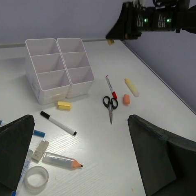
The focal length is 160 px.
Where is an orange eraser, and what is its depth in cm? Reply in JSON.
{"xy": [126, 99], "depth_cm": 61.4}
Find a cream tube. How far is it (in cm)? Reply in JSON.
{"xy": [132, 87], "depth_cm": 68.4}
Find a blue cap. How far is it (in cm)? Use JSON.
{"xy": [39, 133], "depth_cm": 42.8}
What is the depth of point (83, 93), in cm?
56.9
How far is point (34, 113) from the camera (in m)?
0.468
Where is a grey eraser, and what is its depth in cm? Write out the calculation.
Pixel: (40, 149)
Edge pixels: (34, 160), (46, 140)
Size in the image = √((46 − 34)² + (160 − 140)²) = 23 px
True size ≈ 5.5 cm
Depth = focal length × true size / size in the image = 160 × 5.5 / 23 = 38.3 cm
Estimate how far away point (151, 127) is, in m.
0.106
